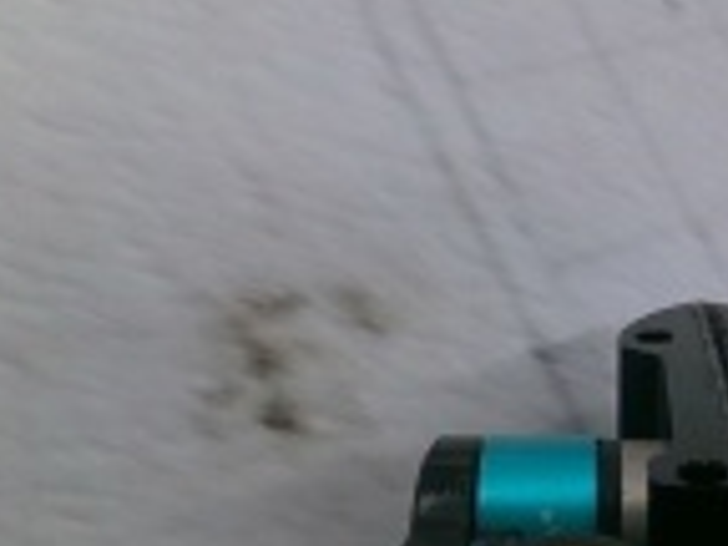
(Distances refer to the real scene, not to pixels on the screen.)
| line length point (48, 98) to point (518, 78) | 48 millimeters |
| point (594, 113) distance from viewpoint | 126 millimeters |
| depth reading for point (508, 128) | 122 millimeters |
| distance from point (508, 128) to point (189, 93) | 33 millimeters |
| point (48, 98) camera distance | 110 millimeters |
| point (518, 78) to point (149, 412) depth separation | 27 millimeters |
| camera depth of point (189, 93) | 114 millimeters |
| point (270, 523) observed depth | 96 millimeters |
